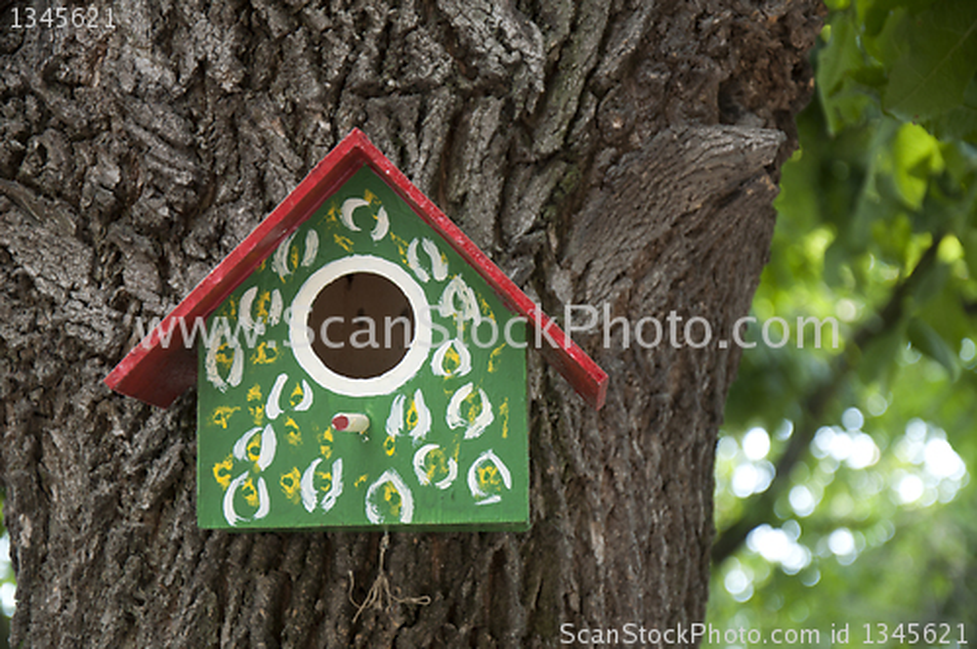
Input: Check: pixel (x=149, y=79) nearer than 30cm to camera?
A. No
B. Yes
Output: A
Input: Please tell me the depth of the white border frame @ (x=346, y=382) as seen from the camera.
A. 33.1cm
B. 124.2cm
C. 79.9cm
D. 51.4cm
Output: D
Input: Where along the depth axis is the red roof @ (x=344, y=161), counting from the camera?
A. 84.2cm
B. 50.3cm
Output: B
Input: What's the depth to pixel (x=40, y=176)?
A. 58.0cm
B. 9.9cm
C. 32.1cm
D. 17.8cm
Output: A
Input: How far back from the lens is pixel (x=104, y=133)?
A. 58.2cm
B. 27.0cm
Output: A
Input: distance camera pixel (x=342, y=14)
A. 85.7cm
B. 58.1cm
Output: B
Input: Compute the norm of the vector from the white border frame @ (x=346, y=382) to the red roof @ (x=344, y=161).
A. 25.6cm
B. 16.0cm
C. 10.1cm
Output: C
